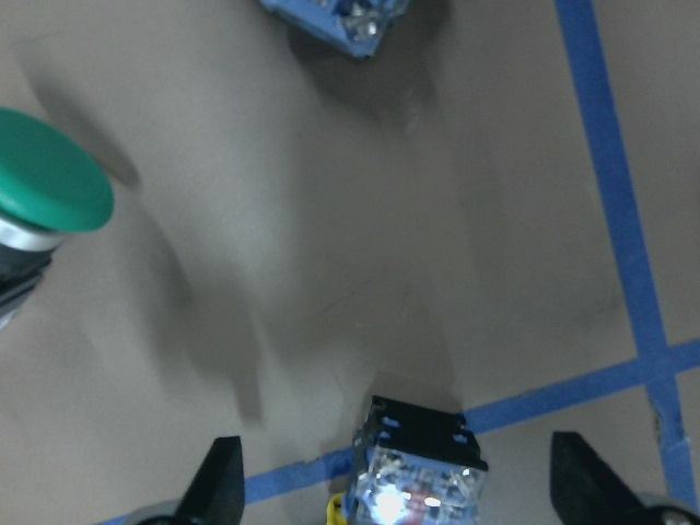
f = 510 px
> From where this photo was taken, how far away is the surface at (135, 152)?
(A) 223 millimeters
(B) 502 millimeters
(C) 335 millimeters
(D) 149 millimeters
(D) 149 millimeters
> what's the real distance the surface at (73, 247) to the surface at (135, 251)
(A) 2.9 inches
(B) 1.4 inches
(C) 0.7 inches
(C) 0.7 inches
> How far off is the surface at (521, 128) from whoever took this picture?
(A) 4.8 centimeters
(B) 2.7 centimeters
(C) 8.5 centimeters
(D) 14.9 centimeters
(D) 14.9 centimeters
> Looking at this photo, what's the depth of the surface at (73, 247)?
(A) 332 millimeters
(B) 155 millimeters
(B) 155 millimeters
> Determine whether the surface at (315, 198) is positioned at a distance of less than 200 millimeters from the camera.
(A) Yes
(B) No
(A) Yes
